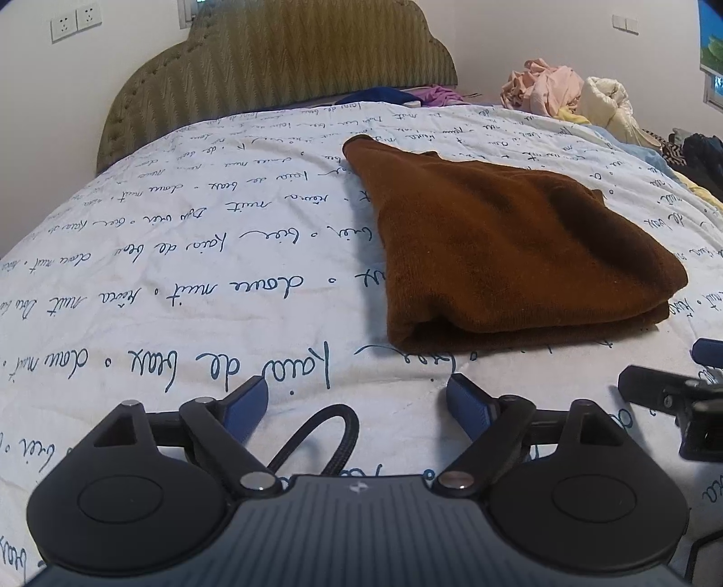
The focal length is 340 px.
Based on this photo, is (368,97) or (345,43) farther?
(345,43)

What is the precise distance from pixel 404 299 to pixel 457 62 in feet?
7.953

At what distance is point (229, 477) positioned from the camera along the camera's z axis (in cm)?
6.0

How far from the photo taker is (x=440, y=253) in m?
0.164

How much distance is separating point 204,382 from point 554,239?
0.222 m

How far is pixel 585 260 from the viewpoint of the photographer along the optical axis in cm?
17.8

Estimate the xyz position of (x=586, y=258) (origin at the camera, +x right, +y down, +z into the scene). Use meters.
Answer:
(0.146, -0.026, 0.180)

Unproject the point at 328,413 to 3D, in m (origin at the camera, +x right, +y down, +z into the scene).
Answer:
(-0.012, 0.048, 0.137)

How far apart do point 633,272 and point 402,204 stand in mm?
153

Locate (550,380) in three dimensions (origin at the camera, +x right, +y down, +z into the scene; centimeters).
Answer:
(9.7, 4.1, 14.6)

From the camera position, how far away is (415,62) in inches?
60.36

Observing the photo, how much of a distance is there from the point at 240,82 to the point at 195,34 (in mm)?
255

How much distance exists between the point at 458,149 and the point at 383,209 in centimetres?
30.3

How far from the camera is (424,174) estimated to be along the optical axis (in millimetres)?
228

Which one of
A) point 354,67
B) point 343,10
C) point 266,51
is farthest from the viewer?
point 354,67

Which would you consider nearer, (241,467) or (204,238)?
(241,467)

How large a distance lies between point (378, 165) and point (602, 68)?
210.5cm

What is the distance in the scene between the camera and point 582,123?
0.613m

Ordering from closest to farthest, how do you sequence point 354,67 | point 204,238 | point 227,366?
point 227,366 < point 204,238 < point 354,67

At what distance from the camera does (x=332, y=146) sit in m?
0.433

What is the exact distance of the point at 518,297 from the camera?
154 millimetres

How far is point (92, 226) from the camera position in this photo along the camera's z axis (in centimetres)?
28.6

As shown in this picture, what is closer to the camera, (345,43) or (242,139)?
(242,139)
